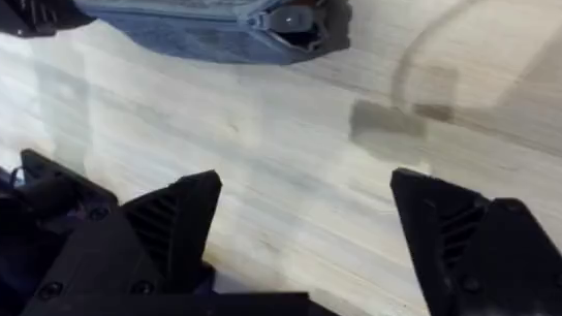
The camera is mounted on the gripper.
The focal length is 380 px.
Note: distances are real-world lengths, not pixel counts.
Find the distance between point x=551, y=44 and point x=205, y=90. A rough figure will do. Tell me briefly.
Around 31 cm, point to point.
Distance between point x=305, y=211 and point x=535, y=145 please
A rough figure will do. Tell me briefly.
The distance is about 21 cm.
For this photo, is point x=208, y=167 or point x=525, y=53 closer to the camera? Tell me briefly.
Going with point x=525, y=53.
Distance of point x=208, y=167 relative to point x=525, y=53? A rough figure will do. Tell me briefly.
~33 cm
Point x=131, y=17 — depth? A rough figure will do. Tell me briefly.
Point x=131, y=17 sits about 30 cm away.
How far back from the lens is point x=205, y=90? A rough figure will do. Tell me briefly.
That's 40 cm.
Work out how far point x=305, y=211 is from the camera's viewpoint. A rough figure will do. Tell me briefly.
39 cm.
